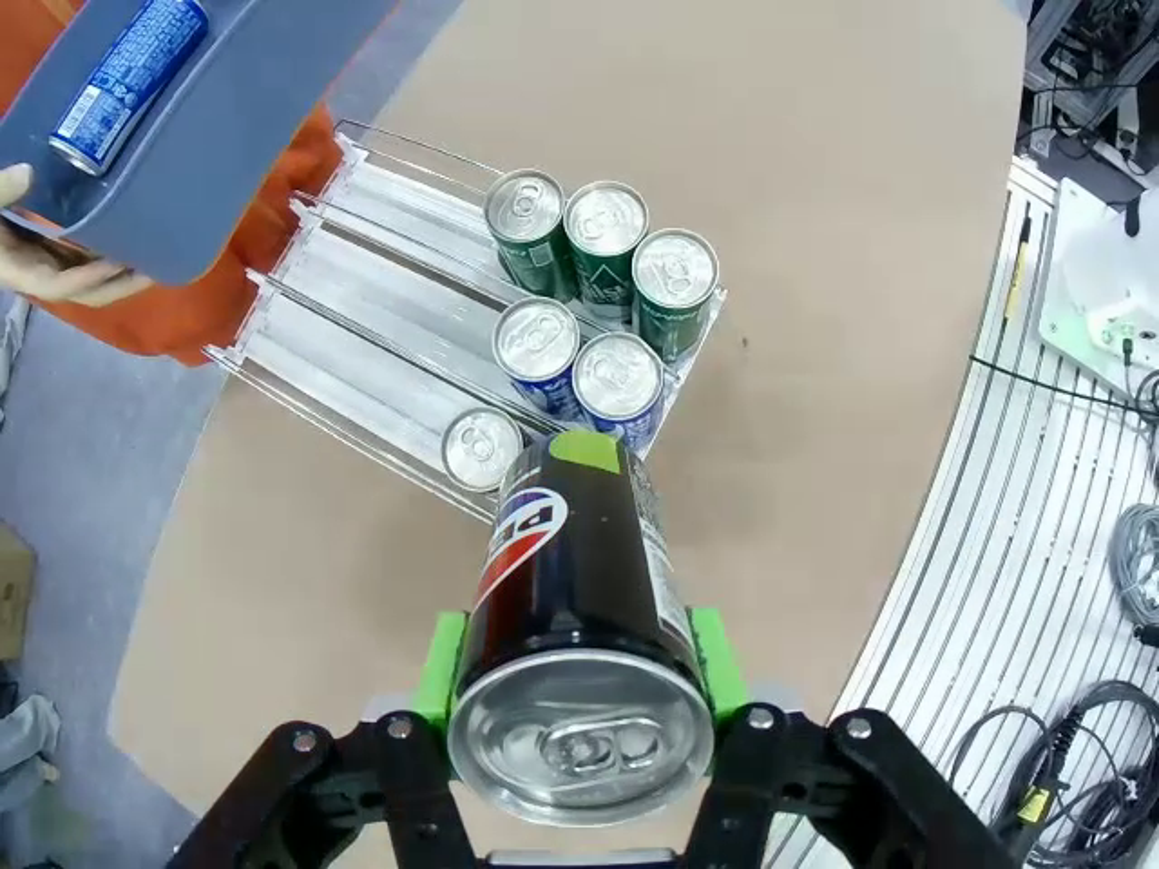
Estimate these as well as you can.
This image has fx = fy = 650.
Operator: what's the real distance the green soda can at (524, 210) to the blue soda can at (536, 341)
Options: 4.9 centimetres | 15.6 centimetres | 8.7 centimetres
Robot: 8.7 centimetres
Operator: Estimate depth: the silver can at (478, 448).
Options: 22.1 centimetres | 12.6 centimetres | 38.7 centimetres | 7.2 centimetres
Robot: 38.7 centimetres
